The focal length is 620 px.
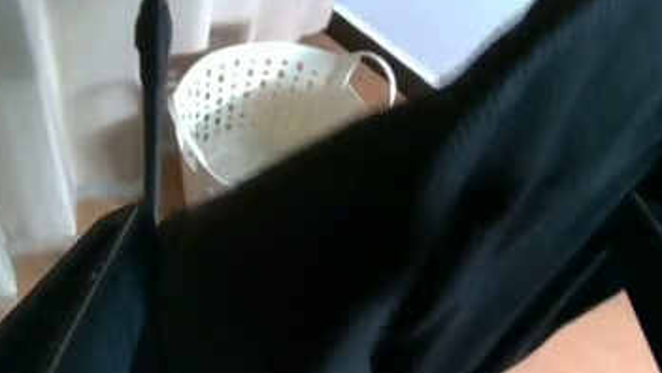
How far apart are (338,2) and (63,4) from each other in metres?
1.01

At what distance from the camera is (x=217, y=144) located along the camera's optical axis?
57.22 inches

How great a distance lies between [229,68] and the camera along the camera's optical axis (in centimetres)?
128.7

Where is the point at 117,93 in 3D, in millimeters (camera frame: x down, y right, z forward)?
(-165, -379, 1120)

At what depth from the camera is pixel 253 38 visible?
4.894 feet

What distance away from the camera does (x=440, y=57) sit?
1.66 m

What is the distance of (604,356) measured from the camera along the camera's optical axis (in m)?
1.44

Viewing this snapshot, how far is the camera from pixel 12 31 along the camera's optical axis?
76.8 centimetres

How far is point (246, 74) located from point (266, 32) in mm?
235

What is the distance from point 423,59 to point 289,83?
1.564ft

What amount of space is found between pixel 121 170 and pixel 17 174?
345mm

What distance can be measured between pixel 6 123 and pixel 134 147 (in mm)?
398

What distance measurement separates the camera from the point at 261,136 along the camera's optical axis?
4.933 feet

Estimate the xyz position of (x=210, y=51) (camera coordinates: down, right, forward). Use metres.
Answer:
(-0.285, -0.256, 1.343)

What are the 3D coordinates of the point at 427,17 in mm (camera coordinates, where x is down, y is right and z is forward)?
(-430, 248, 1614)

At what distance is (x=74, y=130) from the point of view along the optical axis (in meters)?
1.15

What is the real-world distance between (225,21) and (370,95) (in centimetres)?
34.1

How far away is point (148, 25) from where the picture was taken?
56.4cm
